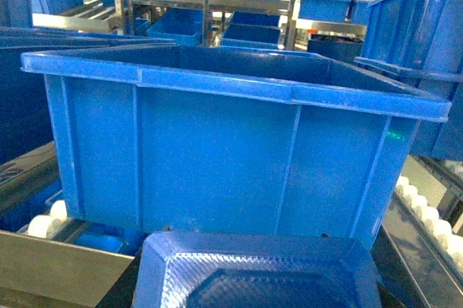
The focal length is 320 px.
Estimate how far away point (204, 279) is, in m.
0.064
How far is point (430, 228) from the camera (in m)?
0.416
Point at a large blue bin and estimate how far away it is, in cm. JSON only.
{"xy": [222, 139], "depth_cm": 26.8}
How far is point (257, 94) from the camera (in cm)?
23.4
